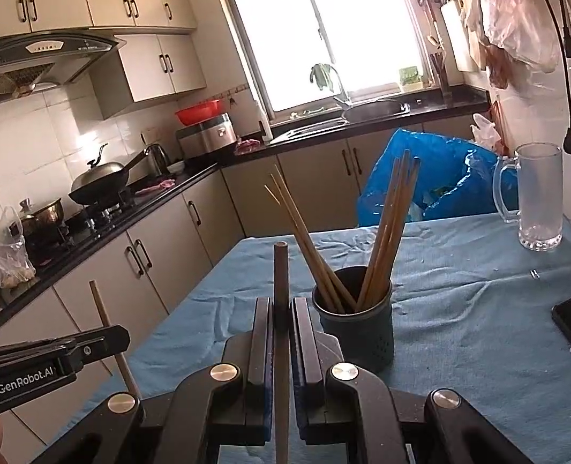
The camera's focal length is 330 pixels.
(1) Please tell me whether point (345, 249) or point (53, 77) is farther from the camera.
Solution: When point (345, 249) and point (53, 77) are compared by camera distance, the farther is point (53, 77).
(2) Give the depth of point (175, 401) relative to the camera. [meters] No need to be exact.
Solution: In camera coordinates, point (175, 401) has a depth of 0.07m.
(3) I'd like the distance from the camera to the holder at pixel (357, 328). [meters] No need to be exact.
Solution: The scene depth at the holder at pixel (357, 328) is 0.30m.
